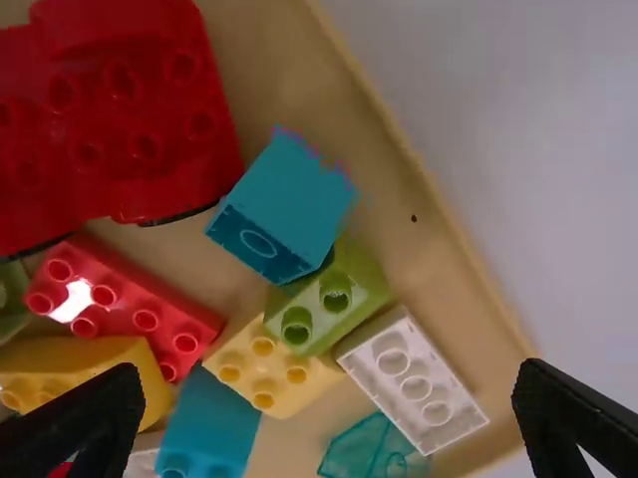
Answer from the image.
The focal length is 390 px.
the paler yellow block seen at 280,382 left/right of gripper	left
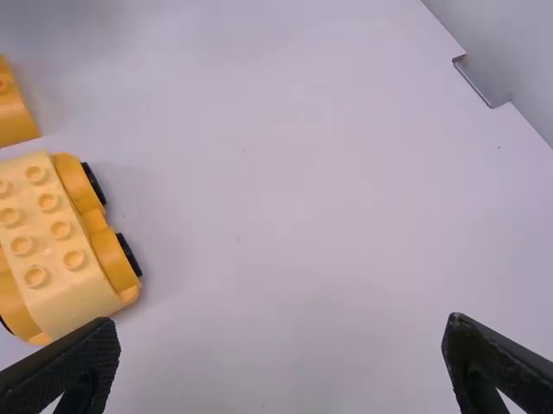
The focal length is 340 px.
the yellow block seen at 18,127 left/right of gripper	left
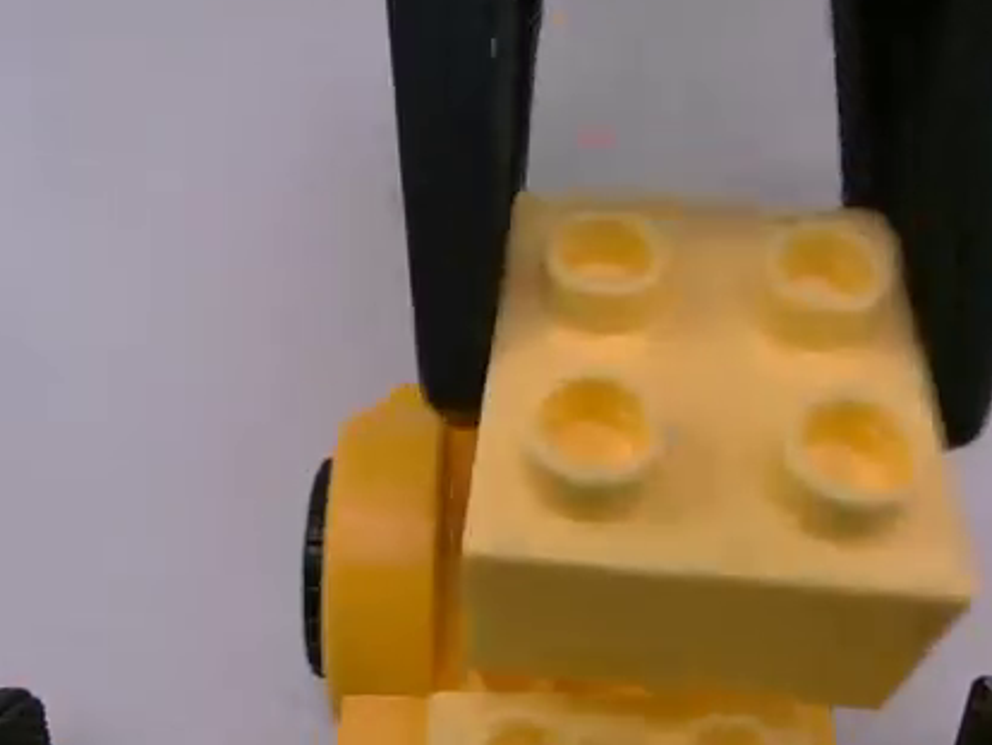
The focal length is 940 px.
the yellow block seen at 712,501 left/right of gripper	right
